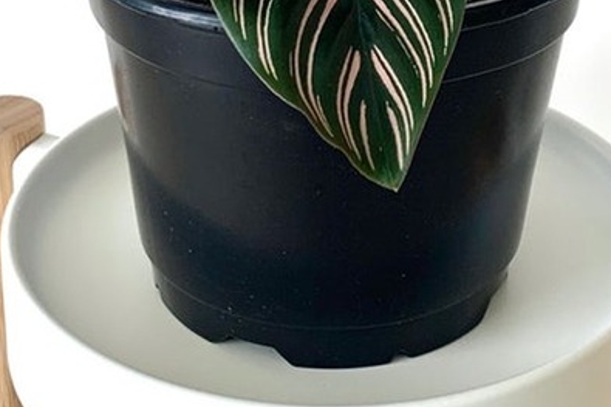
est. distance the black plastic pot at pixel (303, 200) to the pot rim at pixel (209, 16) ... 71 mm
